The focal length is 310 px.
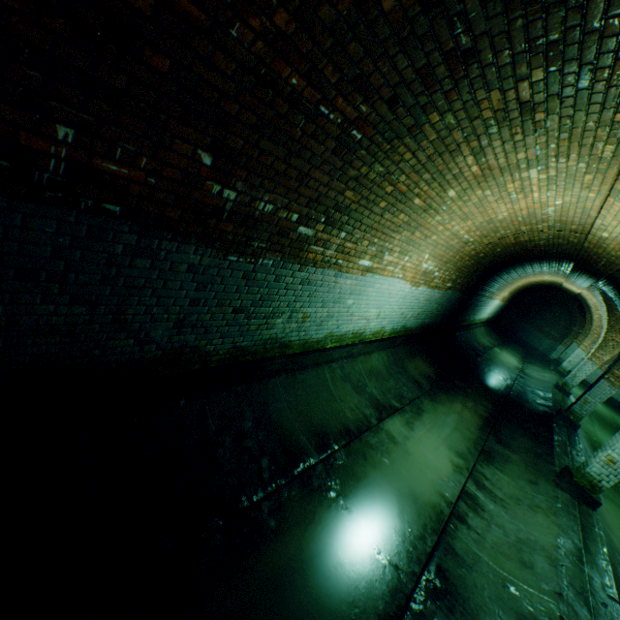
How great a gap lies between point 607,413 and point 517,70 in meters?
24.0

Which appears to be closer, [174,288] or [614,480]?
[174,288]

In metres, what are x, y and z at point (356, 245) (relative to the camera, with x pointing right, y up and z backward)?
(0.63, 0.88, -4.25)

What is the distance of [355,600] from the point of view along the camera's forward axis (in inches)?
122

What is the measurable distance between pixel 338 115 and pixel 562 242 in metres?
7.91

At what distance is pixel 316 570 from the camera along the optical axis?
3152 mm

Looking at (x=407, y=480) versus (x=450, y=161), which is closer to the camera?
(x=450, y=161)

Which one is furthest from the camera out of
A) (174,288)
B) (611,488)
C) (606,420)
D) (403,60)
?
(606,420)

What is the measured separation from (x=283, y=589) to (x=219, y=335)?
8.30ft

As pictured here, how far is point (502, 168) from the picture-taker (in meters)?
3.81

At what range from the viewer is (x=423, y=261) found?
246 inches

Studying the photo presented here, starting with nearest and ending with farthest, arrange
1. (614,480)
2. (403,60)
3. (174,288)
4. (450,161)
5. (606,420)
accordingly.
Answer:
(403,60) → (174,288) → (450,161) → (614,480) → (606,420)

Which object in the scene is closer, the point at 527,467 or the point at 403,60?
the point at 403,60

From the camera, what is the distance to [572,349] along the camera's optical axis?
835 inches

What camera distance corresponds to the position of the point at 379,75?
2.19 metres

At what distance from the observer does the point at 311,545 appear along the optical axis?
3.33 m

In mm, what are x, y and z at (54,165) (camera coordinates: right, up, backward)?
(-1413, 802, -1716)

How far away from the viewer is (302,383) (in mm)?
5105

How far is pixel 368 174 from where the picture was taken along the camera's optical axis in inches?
128

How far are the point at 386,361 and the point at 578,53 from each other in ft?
20.8

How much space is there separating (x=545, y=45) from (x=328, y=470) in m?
4.76

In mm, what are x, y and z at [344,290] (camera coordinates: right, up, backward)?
(542, 313, -4883)

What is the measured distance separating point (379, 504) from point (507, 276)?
12426 millimetres
